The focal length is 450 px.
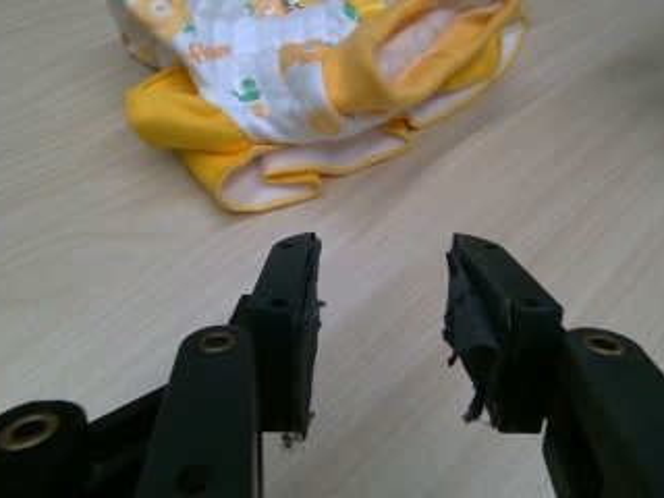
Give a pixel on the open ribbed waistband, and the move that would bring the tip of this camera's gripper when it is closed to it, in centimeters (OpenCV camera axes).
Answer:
(395, 63), offset (1.5, -9.1, 8.8)

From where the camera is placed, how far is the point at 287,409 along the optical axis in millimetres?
77

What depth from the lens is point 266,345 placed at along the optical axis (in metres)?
0.07

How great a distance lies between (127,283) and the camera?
0.17 m

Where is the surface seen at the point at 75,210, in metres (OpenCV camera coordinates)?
(-0.102, -0.015, 0.182)

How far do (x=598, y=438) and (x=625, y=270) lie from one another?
0.516 ft

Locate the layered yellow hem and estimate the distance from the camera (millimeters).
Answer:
[260, 177], 191 millimeters

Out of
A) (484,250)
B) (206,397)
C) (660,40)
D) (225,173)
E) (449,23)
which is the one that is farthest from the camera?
(660,40)

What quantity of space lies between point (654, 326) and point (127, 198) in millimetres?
217

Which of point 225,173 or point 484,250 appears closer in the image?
point 484,250

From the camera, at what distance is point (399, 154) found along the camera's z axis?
0.699ft

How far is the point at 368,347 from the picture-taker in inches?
6.22

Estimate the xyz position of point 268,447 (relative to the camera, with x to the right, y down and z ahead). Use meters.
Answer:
(-0.019, 0.060, 0.138)

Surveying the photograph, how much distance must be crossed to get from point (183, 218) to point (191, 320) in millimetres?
46

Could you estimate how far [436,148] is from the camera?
21.9cm

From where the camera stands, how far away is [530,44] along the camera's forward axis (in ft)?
0.92

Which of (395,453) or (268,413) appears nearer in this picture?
(268,413)

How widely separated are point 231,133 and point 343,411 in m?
0.11

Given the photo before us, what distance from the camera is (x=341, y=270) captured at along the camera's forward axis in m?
0.17
